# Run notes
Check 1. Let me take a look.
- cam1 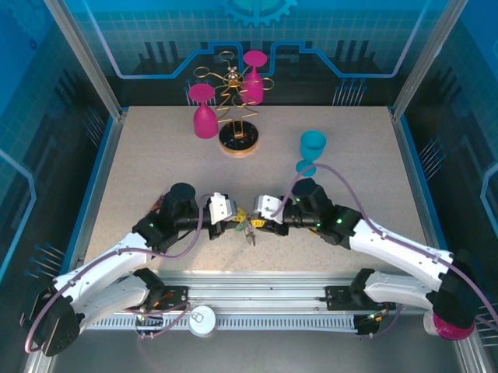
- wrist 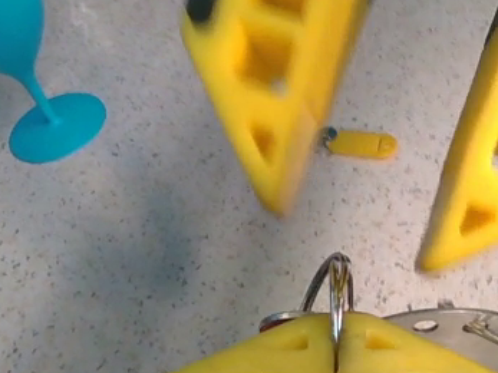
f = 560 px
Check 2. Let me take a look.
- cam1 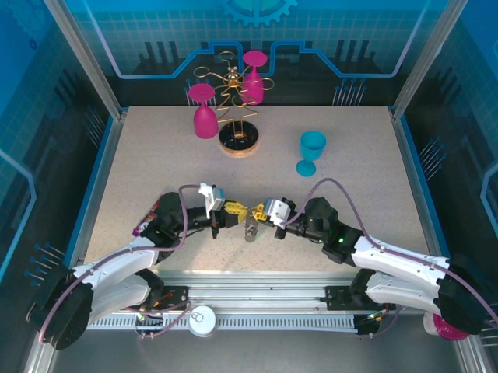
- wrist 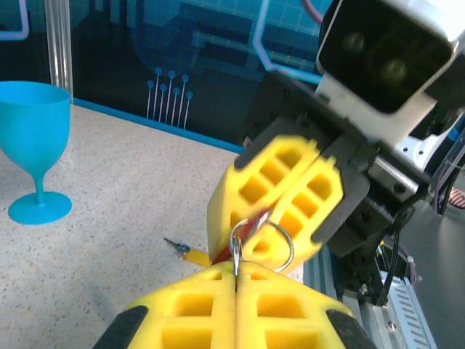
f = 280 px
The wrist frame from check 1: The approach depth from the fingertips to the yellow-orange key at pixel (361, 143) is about 27 centimetres.
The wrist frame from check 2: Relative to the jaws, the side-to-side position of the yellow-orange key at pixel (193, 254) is 6 centimetres left.
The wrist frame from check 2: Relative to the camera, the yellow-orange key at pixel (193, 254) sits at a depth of 38 centimetres.
